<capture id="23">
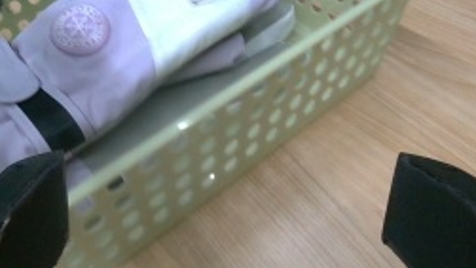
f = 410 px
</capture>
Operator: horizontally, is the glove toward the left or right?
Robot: Left
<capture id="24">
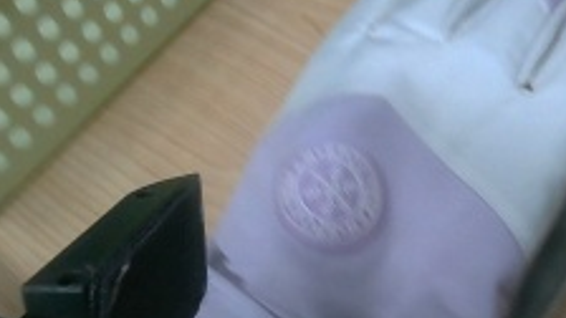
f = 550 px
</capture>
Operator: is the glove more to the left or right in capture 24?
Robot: Right
